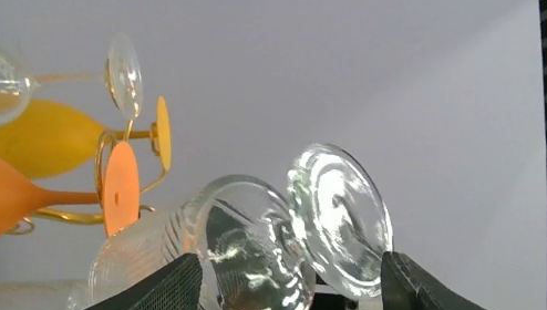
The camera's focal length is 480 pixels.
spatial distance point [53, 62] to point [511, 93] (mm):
765
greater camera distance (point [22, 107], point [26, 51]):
point [26, 51]
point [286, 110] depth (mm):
816
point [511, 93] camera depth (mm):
820
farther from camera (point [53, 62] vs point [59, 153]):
point [53, 62]
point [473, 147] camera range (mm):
816
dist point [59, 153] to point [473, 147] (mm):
648
